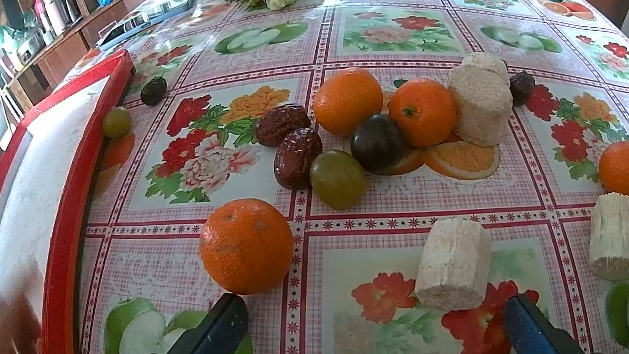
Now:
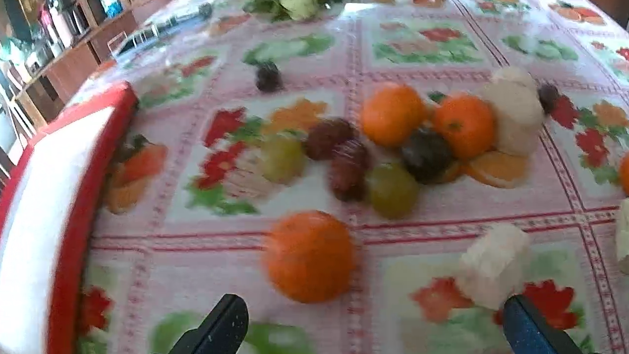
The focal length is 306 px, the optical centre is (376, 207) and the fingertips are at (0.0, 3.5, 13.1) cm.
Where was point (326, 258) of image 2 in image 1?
[261, 249]
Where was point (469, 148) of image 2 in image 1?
[427, 136]
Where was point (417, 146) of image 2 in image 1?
[369, 133]
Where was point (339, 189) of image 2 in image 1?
[283, 178]
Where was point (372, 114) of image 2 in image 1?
[323, 100]
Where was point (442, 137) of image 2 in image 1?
[396, 124]
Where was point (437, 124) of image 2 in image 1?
[392, 111]
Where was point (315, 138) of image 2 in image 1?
[267, 126]
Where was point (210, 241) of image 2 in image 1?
[162, 229]
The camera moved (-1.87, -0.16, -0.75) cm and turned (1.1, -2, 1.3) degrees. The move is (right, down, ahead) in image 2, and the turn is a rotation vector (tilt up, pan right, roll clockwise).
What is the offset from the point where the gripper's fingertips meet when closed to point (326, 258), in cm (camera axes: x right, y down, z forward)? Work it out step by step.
In image 1: (261, 249)
Lens distortion: too large to triangulate
Depth by eye: about 10.6 cm
Right of the camera = (x - centre x) * depth / focal length = (326 - 376) * 10.6 / 306 = -1.7 cm
Down from the camera = (y - centre y) * depth / focal length = (258 - 207) * 10.6 / 306 = 1.8 cm
From the fingertips = (right, down, depth) - fingertips = (-1.7, 1.8, 10.6) - (0.0, 3.5, 13.1) = (-1.7, -1.7, -2.5) cm
Is that point where the fingertips would close? no
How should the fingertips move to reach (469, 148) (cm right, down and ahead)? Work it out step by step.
In image 1: (427, 136)
Lens distortion: too large to triangulate
Depth by eye: about 14.7 cm
Right of the camera: about 4.7 cm
Down from the camera: about -3.0 cm
From the fingertips = (right, down, depth) - fingertips = (4.7, -3.0, 14.7) - (0.0, 3.5, 13.1) = (4.7, -6.5, 1.6) cm
Is that point where the fingertips would close? no
